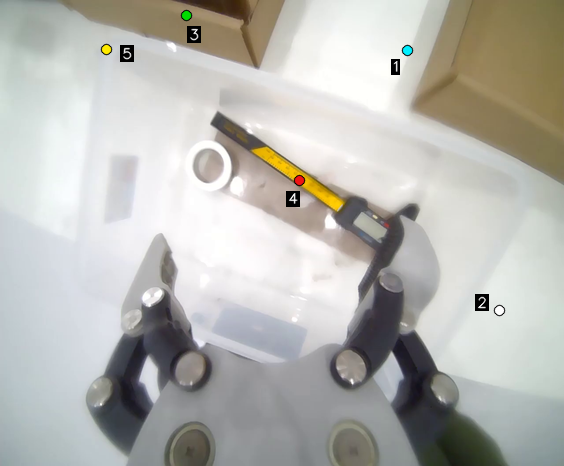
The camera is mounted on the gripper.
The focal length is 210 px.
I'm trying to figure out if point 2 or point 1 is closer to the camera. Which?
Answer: Point 1.
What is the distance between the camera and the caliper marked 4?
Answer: 21.8 cm.
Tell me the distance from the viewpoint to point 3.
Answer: 14.7 cm.
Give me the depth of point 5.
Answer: 21.8 cm.
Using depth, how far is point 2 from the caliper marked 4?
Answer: 29.0 cm.
